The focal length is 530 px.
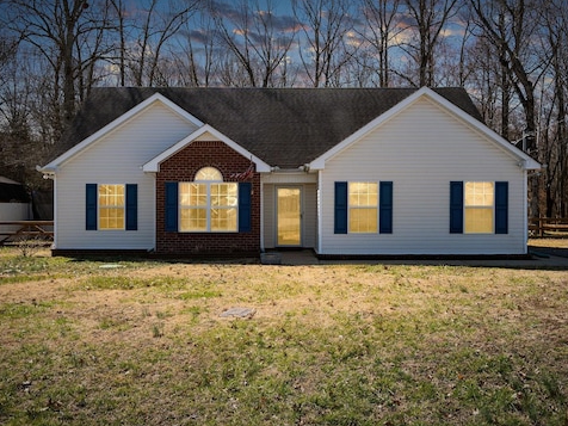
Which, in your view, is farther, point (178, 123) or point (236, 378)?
point (178, 123)

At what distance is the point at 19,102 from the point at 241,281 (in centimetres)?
3416

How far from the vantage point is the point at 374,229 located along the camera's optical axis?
17.4 metres

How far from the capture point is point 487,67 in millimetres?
34722

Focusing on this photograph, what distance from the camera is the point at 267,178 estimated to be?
18.9m

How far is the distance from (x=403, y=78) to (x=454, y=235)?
58.7 ft

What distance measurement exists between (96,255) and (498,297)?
43.7 feet

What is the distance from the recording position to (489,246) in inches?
687

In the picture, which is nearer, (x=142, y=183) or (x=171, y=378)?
(x=171, y=378)

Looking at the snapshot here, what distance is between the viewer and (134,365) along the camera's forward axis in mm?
6502

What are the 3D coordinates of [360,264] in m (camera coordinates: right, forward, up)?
(2.30, 15.97, -1.53)

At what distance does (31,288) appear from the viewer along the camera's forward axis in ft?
38.6

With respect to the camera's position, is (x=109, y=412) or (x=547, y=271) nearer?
(x=109, y=412)

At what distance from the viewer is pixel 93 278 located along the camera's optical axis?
42.7ft

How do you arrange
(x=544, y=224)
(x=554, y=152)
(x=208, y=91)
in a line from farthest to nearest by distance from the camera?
(x=554, y=152) → (x=544, y=224) → (x=208, y=91)

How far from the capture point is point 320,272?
14050 mm

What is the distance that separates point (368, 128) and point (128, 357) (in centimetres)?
1213

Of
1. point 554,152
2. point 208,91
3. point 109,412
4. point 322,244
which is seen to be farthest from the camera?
point 554,152

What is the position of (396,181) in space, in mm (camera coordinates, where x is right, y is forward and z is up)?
(3665, 17316, 1010)

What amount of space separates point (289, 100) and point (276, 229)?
618 cm

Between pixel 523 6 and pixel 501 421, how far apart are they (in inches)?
1154

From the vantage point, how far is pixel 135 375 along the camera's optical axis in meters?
6.22

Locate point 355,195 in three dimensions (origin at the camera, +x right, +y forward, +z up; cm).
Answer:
(231, 1736, 58)
